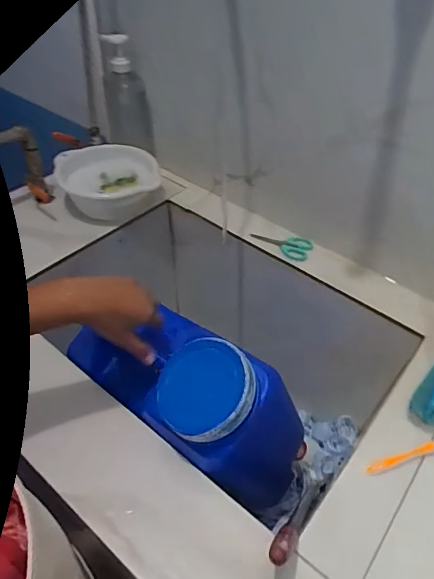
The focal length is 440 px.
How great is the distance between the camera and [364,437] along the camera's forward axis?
581 mm

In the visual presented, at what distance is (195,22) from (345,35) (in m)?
0.24

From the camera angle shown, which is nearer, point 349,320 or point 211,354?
point 211,354

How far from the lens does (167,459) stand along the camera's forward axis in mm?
554

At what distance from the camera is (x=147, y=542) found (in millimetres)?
493

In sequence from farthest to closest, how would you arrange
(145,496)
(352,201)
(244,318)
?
(244,318), (352,201), (145,496)

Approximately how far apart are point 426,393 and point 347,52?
538 millimetres

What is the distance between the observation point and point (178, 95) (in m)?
0.96

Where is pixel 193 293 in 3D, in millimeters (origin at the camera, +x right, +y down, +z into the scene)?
(-57, 9, 1053)

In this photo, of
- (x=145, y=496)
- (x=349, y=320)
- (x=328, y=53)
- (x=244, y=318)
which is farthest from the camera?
(x=244, y=318)

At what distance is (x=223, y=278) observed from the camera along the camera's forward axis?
0.97 m

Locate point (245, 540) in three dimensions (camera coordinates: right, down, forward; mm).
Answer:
(32, 279, 492)

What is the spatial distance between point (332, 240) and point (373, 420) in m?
0.47

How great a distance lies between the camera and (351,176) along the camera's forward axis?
0.81 meters

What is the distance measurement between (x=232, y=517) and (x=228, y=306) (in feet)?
1.80

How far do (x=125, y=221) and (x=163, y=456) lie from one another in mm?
500

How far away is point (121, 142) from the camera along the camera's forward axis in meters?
0.98

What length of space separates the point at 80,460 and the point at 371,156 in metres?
0.65

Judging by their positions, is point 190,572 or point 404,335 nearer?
point 190,572

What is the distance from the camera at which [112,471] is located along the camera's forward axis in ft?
1.78

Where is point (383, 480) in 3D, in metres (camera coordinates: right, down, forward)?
(0.202, 0.231, 0.538)

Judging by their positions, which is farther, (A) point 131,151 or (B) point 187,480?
(A) point 131,151

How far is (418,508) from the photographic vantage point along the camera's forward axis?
1.846 feet
